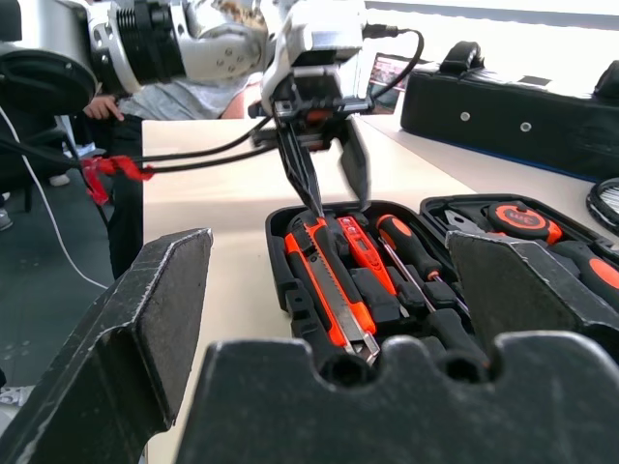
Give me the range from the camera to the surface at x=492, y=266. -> 0.082 m
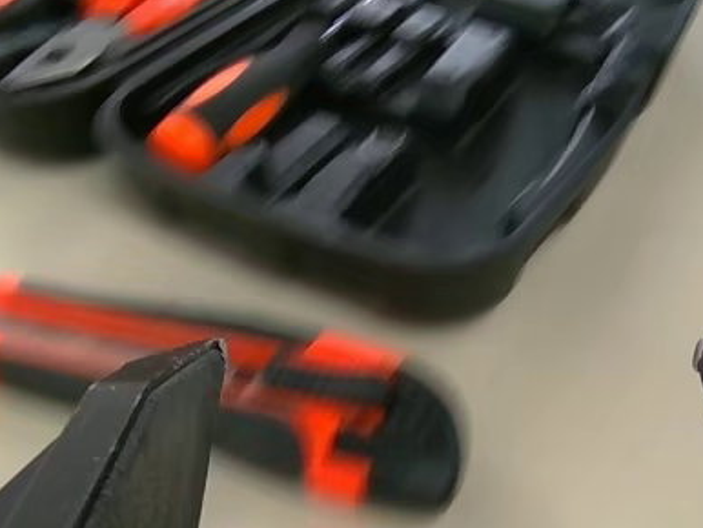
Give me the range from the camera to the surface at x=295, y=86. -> 0.255 m
